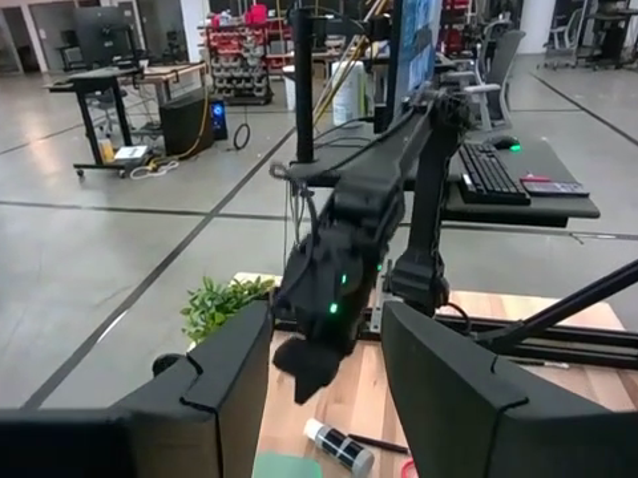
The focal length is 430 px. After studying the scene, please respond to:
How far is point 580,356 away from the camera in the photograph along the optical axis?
730 millimetres

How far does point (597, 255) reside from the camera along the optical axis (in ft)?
9.035

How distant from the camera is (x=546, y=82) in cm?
658.6

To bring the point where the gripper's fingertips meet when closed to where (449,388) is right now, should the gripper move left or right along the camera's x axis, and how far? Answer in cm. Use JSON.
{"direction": "right", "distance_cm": 1.9}

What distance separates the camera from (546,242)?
2.904 m

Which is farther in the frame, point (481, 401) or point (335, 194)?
point (335, 194)

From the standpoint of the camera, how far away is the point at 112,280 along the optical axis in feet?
8.539

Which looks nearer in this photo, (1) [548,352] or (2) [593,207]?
(1) [548,352]

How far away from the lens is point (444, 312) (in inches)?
33.16

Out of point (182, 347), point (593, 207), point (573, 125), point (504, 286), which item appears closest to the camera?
point (593, 207)

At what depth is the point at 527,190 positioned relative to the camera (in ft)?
3.899

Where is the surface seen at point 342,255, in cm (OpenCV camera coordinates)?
(2.1, 1.6, 41.5)

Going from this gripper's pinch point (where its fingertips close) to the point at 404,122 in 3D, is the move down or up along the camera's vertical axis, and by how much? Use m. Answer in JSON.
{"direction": "up", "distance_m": 0.164}

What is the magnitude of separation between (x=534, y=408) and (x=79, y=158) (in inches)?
220.54

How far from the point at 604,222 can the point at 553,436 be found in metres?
3.639

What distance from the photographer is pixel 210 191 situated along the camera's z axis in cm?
388.7

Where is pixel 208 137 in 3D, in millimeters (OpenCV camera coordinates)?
(-1336, -1216, 5086)

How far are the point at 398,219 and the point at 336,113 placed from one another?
102.9 cm

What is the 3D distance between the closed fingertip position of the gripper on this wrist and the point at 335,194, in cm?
36.4

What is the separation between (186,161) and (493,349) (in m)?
4.461

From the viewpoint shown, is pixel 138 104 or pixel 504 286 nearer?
pixel 504 286

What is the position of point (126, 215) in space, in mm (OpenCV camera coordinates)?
(-1593, -192, 3458)

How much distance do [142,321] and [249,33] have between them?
4.836 meters

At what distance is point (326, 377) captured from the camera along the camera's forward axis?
42.8cm

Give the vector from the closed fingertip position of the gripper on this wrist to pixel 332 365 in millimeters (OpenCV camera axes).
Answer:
(11, 108, 326)

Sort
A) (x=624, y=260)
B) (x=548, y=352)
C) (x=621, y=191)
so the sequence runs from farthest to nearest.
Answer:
(x=621, y=191) > (x=624, y=260) > (x=548, y=352)

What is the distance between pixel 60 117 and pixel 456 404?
23.586 ft
